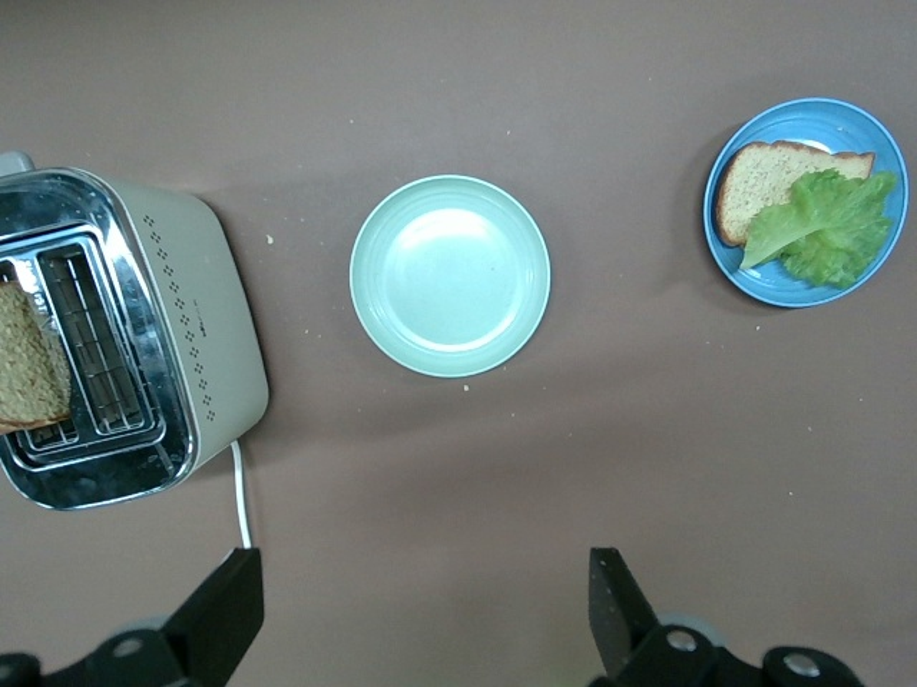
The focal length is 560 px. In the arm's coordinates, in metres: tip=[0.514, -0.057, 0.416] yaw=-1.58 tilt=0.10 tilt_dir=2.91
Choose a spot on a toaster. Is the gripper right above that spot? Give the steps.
Toaster: at (125, 268)
Spot straight below the gripper: (462, 333)
Offset right in the image ≈ -0.234 m
Offset up in the image ≈ 0.080 m
Image right, in the arm's axes = (cos(yaw), sin(yaw)) = (cos(-1.58), sin(-1.58)) = (-0.009, -1.000)
Image up, in the arm's axes = (-sin(yaw), cos(yaw)) = (1.000, -0.009)
Move = offset right * image right + offset up * image up = -0.234 * (-0.009, -1.000) + 0.080 * (1.000, -0.009) = (0.082, 0.233) m
Target = tip + move = (0.514, -0.057) + (0.082, 0.233) = (0.596, 0.176) m
Distance to move = sqrt(0.082^2 + 0.233^2) = 0.247 m
Lined up (within 0.02 m)? 0.247 >= 0.02, so no
